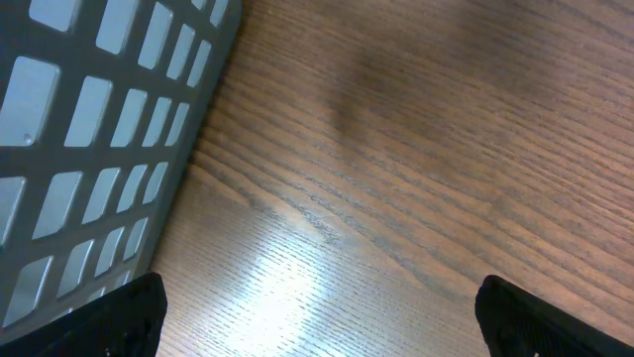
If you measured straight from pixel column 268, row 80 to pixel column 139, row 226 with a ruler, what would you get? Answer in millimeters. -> Approx. 128 millimeters
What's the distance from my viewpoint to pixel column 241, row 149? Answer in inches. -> Approx. 9.2 inches
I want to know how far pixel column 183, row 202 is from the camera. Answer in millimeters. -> Approx. 243 millimeters
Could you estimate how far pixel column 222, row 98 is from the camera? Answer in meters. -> Approx. 0.235 meters
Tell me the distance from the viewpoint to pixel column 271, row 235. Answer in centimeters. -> Approx. 23.5 centimeters
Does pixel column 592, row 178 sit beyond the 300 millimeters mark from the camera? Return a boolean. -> False
